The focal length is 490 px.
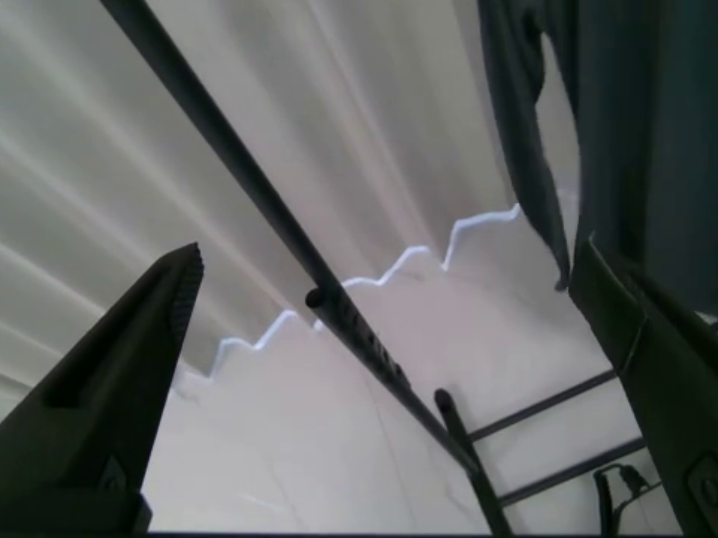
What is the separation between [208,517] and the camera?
47.48 inches

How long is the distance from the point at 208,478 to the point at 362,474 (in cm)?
43.5

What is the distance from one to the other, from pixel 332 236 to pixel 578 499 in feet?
2.654

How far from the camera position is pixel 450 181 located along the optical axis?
4.265ft

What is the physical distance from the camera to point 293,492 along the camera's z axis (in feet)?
3.807

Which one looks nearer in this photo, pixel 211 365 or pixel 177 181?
pixel 177 181

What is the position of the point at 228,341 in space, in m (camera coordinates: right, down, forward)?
(-0.400, 0.222, 1.484)

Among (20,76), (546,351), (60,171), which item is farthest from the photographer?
(546,351)

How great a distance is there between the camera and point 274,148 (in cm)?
107.1

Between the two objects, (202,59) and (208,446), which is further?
(208,446)

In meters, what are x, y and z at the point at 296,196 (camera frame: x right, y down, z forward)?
(-0.150, -0.176, 1.180)

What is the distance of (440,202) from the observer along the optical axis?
1.322 metres

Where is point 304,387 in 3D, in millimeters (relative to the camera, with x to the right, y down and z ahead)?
(-148, 322, 1317)

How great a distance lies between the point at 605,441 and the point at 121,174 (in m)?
1.120

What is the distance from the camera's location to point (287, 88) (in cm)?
98.3

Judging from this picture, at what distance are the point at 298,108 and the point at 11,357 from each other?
960 millimetres

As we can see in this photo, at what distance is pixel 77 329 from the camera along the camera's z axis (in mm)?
1213

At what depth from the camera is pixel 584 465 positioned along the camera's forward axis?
0.962 meters

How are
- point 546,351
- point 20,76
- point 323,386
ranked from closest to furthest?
point 20,76
point 546,351
point 323,386

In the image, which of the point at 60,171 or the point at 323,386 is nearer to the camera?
the point at 60,171

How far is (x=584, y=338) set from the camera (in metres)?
1.108

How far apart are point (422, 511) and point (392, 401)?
10.21 inches

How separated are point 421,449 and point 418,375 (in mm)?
178
